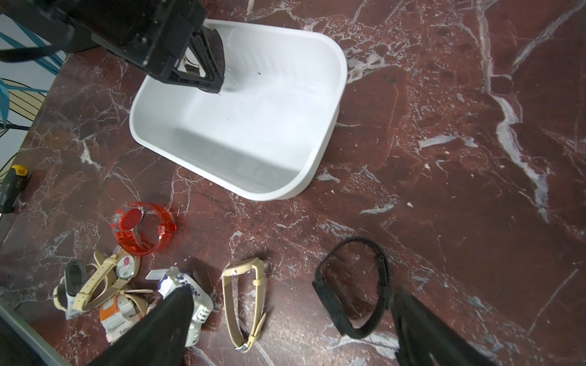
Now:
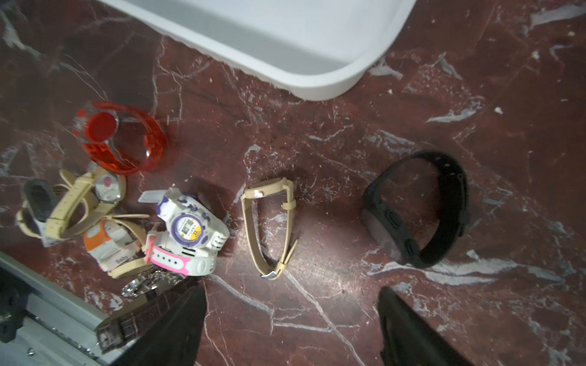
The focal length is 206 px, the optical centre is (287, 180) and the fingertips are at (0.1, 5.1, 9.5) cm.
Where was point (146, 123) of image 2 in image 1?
[161, 216]
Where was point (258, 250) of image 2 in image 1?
[235, 324]
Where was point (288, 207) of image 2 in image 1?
[257, 284]
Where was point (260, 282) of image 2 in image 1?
[237, 356]
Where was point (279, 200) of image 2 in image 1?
[252, 277]
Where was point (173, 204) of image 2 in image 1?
[170, 281]
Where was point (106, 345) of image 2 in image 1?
out of view
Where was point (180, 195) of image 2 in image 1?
[178, 273]
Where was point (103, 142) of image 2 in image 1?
[130, 230]
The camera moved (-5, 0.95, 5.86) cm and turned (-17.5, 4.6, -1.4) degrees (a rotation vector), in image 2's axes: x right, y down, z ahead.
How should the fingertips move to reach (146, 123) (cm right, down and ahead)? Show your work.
Same point in image 1: (161, 216)
Lens distortion: small, but non-square pixels can throw off triangulation
Depth ~ 19.1 cm
Right of the camera ~ -13.1 cm
Down from the camera ~ -4.9 cm
From the fingertips = (right, down, depth) - fingertips = (-13.1, -4.9, 19.1) - (0.1, 5.1, 9.5) = (-13.2, -10.0, 9.6) cm
Is that point where the fingertips would close? no
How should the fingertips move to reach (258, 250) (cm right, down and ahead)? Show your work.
Same point in image 1: (235, 324)
Lens distortion: small
With the camera's turn undone = (235, 324) rotated by (17.5, -4.6, 1.4) degrees = (223, 246)
Shift in x = 223 - 258 = -35 px
Pixels from centre = 223 - 287 = -64 px
Depth = (focal length * move right - pixels from centre * move ahead) / shift = (206 * (-5) - (-64) * 5.86) / (-35) = (-1030 - (-375.04)) / (-35) = -654.96 / (-35) = 18.7 cm
Right of the camera ~ -2.7 cm
Down from the camera ~ 6.0 cm
From the fingertips = (right, down, depth) - fingertips = (-2.7, 6.0, 18.7) - (0.1, 5.1, 9.5) = (-2.8, 0.9, 9.2) cm
Is that point where the fingertips would close? no
